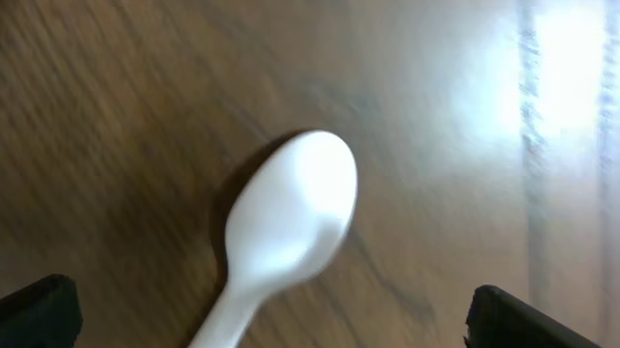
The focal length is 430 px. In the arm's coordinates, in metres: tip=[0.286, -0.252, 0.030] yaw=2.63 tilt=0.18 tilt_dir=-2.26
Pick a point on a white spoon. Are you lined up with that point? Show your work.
White spoon: at (293, 208)
Where the gripper would land: (266, 241)
Error right in the picture ≈ 0.008 m
Error up in the picture ≈ 0.010 m
Picture right, in the arm's axes = (cos(yaw), sin(yaw)) = (cos(2.63), sin(2.63)) = (-0.872, 0.490)
Picture up, in the arm's axes = (-sin(yaw), cos(yaw)) = (-0.490, -0.872)
Move = error right × picture right + error up × picture up = 0.008 × (-0.872, 0.490) + 0.010 × (-0.490, -0.872) = (-0.012, -0.005) m
New position = tip + move = (0.286, -0.252) + (-0.012, -0.005) = (0.274, -0.257) m
Distance to move = √((-0.012)² + (-0.005)²) = 0.013 m
Lined up (within 0.02 m)? 0.013 < 0.02, so yes
